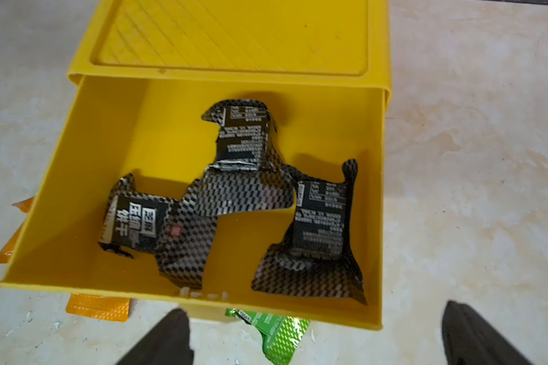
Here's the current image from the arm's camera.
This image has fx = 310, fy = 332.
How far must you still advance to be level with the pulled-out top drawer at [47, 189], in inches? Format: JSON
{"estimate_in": 3.1}
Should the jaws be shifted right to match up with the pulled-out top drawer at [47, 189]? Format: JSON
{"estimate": false}
